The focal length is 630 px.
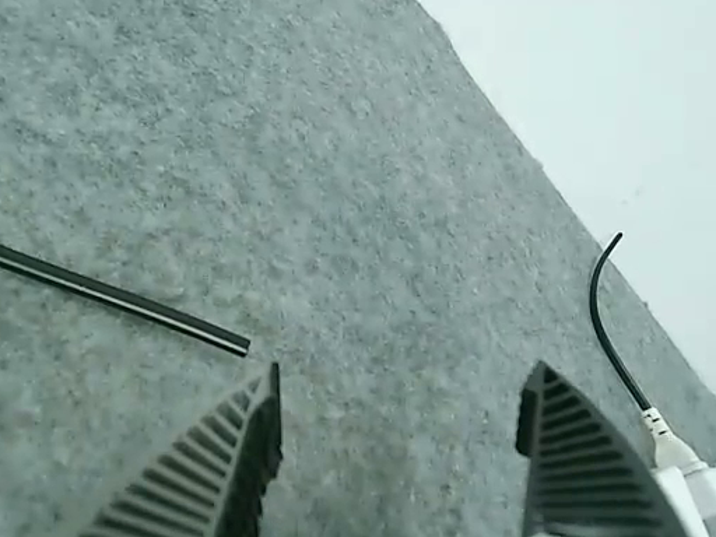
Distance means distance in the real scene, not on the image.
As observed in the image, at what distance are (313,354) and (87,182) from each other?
0.092 meters

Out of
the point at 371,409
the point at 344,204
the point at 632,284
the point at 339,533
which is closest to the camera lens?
the point at 339,533

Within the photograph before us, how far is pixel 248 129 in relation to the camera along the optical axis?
0.809 feet

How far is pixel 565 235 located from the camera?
41.9 centimetres

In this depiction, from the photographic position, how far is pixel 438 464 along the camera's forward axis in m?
0.239

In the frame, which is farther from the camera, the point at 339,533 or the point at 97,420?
the point at 339,533

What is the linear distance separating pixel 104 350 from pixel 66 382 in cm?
1.3

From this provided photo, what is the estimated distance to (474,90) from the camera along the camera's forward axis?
41.8 cm

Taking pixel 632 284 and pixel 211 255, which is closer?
pixel 211 255

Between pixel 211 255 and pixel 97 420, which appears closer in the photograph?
pixel 97 420

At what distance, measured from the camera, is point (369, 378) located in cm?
23.4

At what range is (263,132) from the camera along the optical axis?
0.829 ft

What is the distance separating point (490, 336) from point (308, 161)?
0.120 meters

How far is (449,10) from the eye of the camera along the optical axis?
0.415 metres

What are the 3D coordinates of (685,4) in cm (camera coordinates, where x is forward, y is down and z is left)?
(36.4, -15.0, -18.6)

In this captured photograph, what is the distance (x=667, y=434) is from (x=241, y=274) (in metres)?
0.270

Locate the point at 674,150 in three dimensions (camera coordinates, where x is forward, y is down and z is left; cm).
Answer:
(40.3, -7.4, -19.9)

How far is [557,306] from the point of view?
1.195 feet

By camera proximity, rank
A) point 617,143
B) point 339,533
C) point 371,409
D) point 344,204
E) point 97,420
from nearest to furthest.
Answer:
point 97,420
point 339,533
point 371,409
point 344,204
point 617,143

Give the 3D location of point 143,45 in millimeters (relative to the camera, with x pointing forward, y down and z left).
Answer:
(229, -81, 78)

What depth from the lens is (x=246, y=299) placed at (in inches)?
8.27

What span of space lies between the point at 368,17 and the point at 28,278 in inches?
10.10

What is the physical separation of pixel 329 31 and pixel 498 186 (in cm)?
13.5
